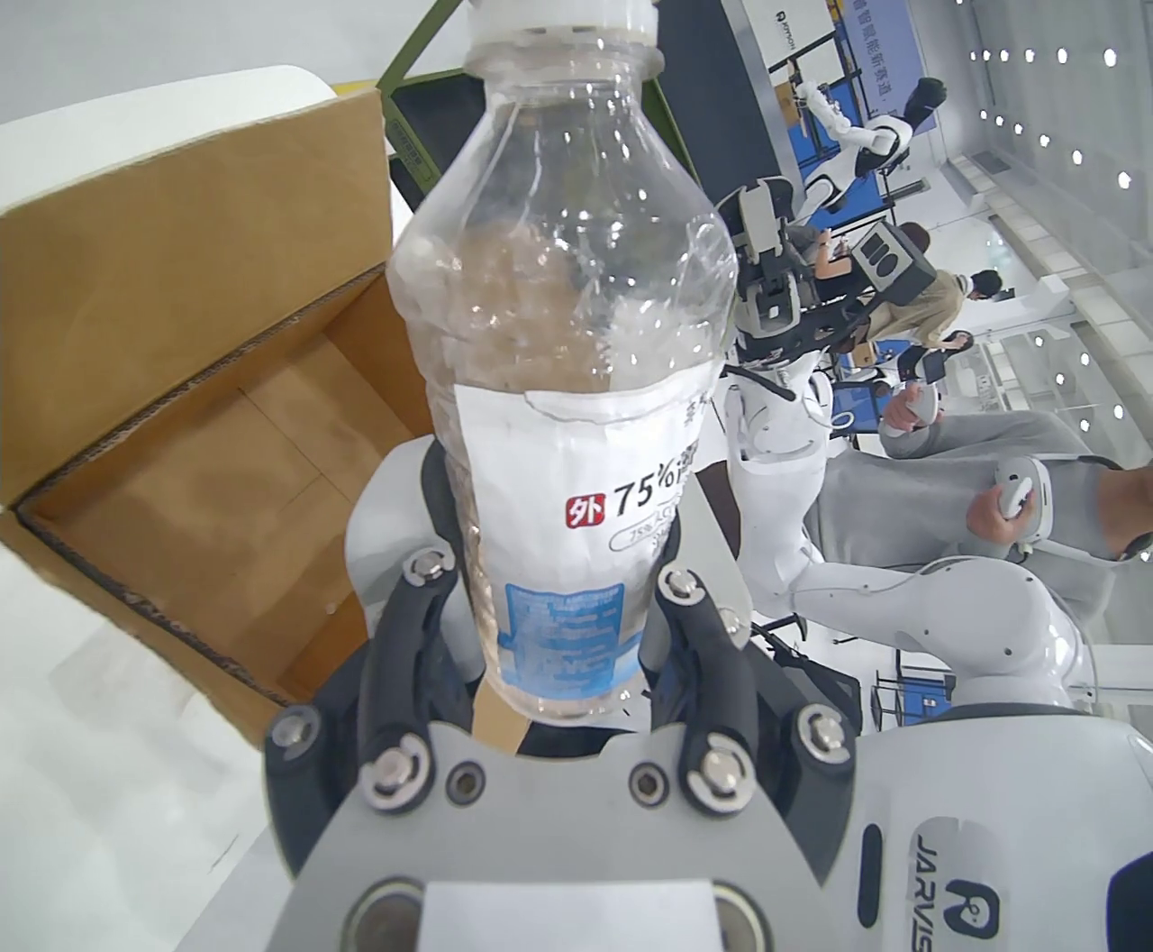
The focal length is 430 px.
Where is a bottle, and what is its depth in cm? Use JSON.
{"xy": [558, 315], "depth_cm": 6.4}
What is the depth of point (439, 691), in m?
0.079
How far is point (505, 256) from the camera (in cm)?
6.4
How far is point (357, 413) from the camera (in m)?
0.489
